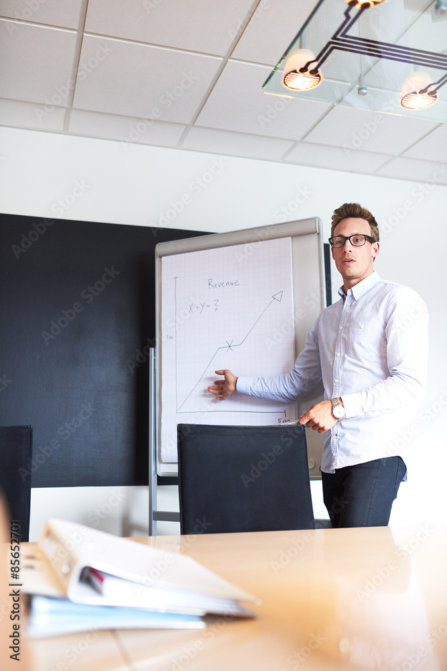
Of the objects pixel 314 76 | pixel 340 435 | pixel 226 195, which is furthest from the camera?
pixel 226 195

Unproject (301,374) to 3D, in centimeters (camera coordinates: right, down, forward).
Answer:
(40, 20, 264)

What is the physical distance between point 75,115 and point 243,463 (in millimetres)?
2622

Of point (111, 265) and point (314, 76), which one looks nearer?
point (314, 76)

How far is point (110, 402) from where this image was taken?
319cm

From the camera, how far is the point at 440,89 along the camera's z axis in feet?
5.14

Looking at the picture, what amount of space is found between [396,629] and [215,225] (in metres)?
3.29

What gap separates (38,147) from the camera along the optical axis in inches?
134

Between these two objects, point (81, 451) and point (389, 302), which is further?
point (81, 451)

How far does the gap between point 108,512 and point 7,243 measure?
5.78ft

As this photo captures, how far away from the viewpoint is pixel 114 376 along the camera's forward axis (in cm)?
322

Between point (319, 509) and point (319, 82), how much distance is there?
2631 millimetres

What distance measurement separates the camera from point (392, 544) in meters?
1.13

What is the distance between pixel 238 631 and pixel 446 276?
404cm

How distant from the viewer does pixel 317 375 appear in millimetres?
2666

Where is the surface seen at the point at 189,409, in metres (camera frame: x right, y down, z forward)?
(-0.19, 0.41, 2.86)

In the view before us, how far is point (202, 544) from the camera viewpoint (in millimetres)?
1108

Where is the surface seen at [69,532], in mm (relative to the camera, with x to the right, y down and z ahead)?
(-208, 266, 696)

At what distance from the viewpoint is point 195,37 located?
265 centimetres

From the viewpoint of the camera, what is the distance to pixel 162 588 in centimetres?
58

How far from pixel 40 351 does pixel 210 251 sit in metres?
1.19

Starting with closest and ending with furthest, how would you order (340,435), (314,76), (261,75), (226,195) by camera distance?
(314,76)
(340,435)
(261,75)
(226,195)
